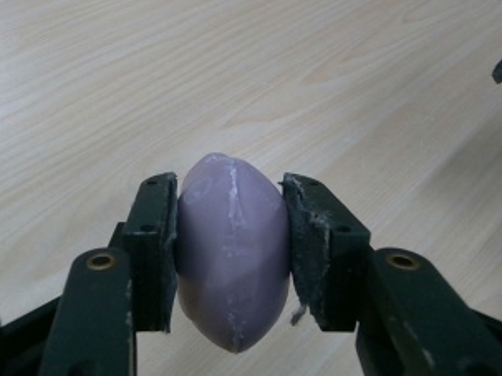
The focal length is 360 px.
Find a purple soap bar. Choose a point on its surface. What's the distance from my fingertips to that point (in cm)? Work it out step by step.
Where the fingertips would meet: pixel (231, 201), depth ≈ 11.4 cm
Purple soap bar: pixel (232, 214), depth ≈ 8.4 cm
Forward = object depth − fingertip depth = 8.4 − 11.4 = -3.0 cm
Right of the fingertips ≈ -0.2 cm
Down from the fingertips ≈ 0.1 cm
Distance = √(forward² + right² + down²) = √((-3.0)² + (-0.2)² + 0.1²) = 3.0 cm
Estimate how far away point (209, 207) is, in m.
0.087
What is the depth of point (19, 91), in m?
0.267
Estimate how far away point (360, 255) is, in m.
0.073
